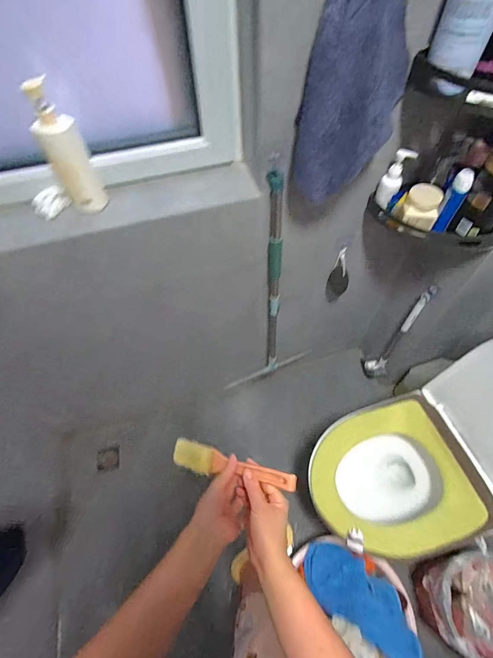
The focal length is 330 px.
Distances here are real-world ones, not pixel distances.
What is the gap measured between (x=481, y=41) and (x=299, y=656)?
83.2 cm

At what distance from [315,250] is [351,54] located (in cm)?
44.6

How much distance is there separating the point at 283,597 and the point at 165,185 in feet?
2.454

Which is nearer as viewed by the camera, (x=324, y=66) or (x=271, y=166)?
(x=324, y=66)

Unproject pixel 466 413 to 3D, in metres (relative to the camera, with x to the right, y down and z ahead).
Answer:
(0.596, 0.229, 0.883)

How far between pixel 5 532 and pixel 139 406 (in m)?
0.534

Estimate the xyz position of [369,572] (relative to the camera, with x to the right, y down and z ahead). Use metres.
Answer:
(0.354, 0.699, 0.941)

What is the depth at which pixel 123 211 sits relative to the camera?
0.710 metres

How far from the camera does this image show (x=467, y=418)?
0.884 m

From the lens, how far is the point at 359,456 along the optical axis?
44.56 inches

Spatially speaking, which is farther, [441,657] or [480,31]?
[441,657]

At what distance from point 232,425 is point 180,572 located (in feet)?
3.457

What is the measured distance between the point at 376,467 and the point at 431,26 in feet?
3.659

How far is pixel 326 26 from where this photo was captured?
1.526 ft

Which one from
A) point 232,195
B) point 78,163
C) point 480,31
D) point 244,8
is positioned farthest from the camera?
point 232,195

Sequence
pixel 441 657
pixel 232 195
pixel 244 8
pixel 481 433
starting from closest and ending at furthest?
pixel 244 8 → pixel 232 195 → pixel 481 433 → pixel 441 657

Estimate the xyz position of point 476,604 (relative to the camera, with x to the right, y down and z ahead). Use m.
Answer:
(0.574, 0.686, 0.815)

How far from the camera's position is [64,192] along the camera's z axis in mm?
657

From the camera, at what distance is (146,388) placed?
1.138 m

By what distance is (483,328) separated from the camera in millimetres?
1015

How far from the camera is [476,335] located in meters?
1.039

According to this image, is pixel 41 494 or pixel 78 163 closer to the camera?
pixel 78 163

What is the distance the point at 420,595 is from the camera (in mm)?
1050
